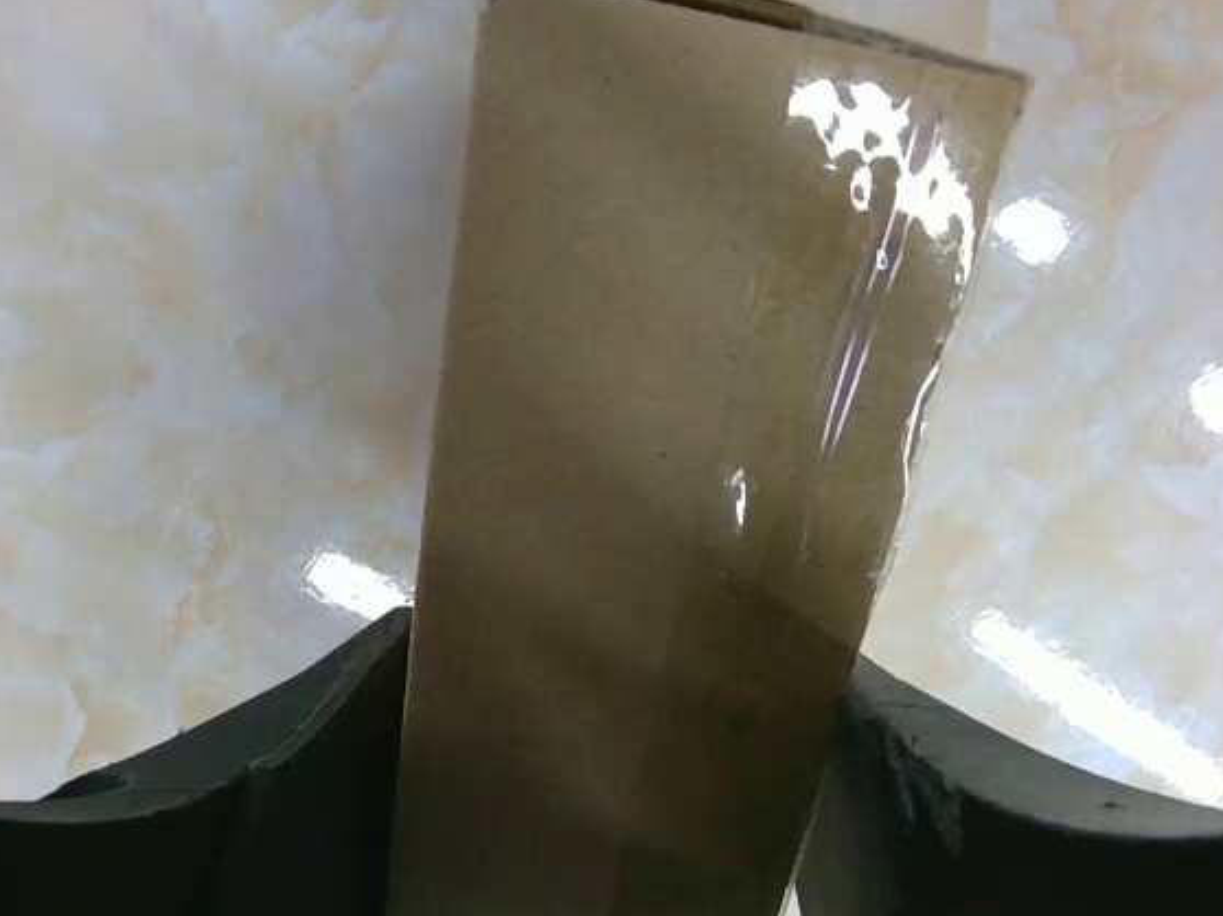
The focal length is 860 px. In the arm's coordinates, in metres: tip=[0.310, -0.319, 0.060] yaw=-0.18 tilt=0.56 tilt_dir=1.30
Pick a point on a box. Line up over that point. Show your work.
Box: pixel (726, 202)
Spot straight below the gripper: (595, 626)
Offset right in the picture ≈ 0.010 m
Offset up in the picture ≈ 0.068 m
Picture right, in the arm's axes = (cos(yaw), sin(yaw)) = (cos(-0.18), sin(-0.18)) = (0.984, -0.179)
Picture up, in the arm's axes = (-sin(yaw), cos(yaw)) = (0.179, 0.984)
Move = offset right * picture right + offset up * picture up = 0.010 * (0.984, -0.179) + 0.068 * (0.179, 0.984) = (0.022, 0.065) m
New position = tip + move = (0.310, -0.319) + (0.022, 0.065) = (0.332, -0.254) m
Length of the move = sqrt(0.022^2 + 0.065^2) = 0.069 m
Lined up before moving (within 0.02 m)? 0.069 >= 0.02, so no
